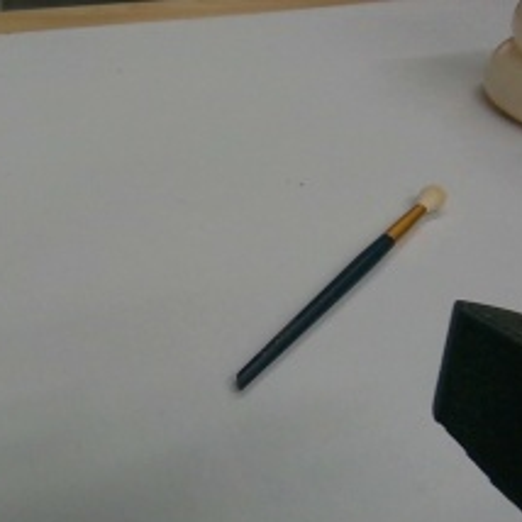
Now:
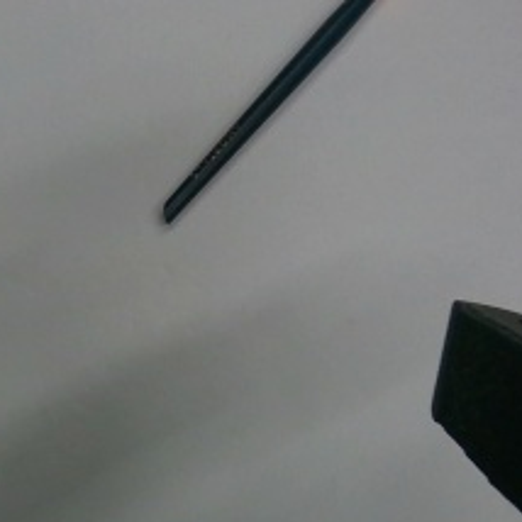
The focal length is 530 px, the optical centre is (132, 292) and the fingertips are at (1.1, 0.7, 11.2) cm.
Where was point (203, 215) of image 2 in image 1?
[271, 388]
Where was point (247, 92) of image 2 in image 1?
[300, 299]
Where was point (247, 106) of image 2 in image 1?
[302, 307]
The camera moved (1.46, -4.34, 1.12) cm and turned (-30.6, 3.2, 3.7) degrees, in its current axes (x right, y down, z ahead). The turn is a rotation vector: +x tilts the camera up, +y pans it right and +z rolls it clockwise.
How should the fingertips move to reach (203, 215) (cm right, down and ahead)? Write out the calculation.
Match in image 1: (271, 388)
Lens distortion: small
Corrected for the turn = (271, 388) rotated by (30.6, -3.2, -3.7) degrees = (242, 87)
Disparity in y = 87 - 215 = -128 px
Pixels from centre = 87 - 292 = -205 px
Depth = (focal length · move down - pixels from centre · move ahead) / disparity = (530 · (-4.34) - (-205) · 1.12) / (-128) = (-2300.2 - (-229.6)) / (-128) = -2070.6 / (-128) = 16.2 cm
Right of the camera = (x - centre x) · depth / focal length = (203 - 132) · 16.2 / 530 = 2.2 cm
Down from the camera = (y - centre y) · depth / focal length = (215 - 292) · 16.2 / 530 = -2.4 cm
From the fingertips = (right, down, depth) - fingertips = (2.2, -2.4, 16.2) - (1.1, 0.7, 11.2) = (1.1, -3.1, 5.0) cm
Would closing now pinch that exact spot? no
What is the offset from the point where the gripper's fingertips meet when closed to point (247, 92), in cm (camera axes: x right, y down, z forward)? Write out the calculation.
Match in image 1: (300, 299)
Lens distortion: small
Corrected for the turn = (300, 299) rotated by (30.6, -3.2, -3.7) degrees = (281, -22)
Disparity in y = -22 - 92 = -114 px
Pixels from centre = -22 - 292 = -314 px
Depth = (focal length · move down - pixels from centre · move ahead) / disparity = (530 · (-4.34) - (-314) · 1.12) / (-114) = (-2300.2 - (-351.68)) / (-114) = -1948.52 / (-114) = 17.1 cm
Right of the camera = (x - centre x) · depth / focal length = (247 - 132) · 17.1 / 530 = 3.7 cm
Down from the camera = (y - centre y) · depth / focal length = (92 - 292) · 17.1 / 530 = -6.5 cm
From the fingertips = (right, down, depth) - fingertips = (3.7, -6.5, 17.1) - (1.1, 0.7, 11.2) = (2.6, -7.2, 5.9) cm
Would closing now pinch that exact spot? no
